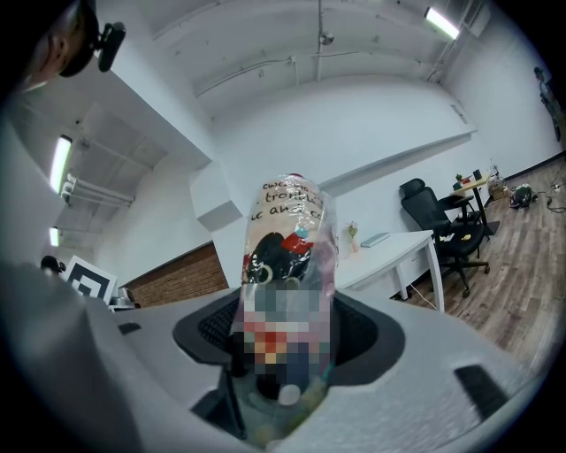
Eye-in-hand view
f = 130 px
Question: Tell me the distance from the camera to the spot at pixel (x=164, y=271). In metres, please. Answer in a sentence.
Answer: The depth is 1.536 metres.

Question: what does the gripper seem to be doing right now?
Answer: holding or grasping a printed, shiny item

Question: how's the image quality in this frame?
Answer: It's a brightly lit wide fisheye view with dark corners, some softness and a pixelated patch over the item in the middle.

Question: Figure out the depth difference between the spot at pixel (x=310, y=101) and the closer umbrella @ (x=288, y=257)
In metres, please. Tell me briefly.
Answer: 1.332 metres, approximately.

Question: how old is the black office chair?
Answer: can't tell from a photo

